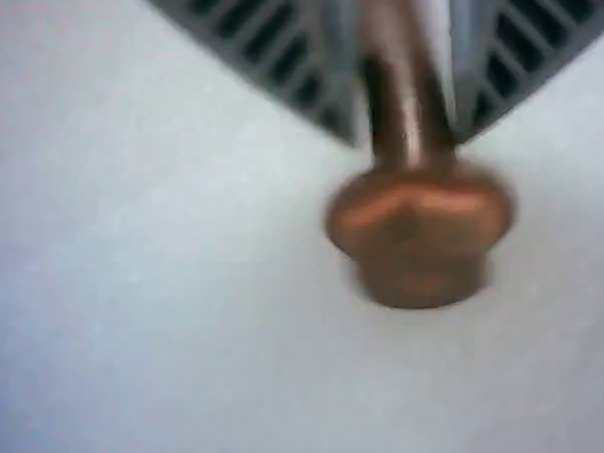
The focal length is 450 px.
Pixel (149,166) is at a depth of 130 mm.
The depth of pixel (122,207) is 133 mm.
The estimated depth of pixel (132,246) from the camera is 137 mm.
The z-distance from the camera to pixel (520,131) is 142 mm.
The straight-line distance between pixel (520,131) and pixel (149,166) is 113 mm.
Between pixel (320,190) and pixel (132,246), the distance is 59 mm.
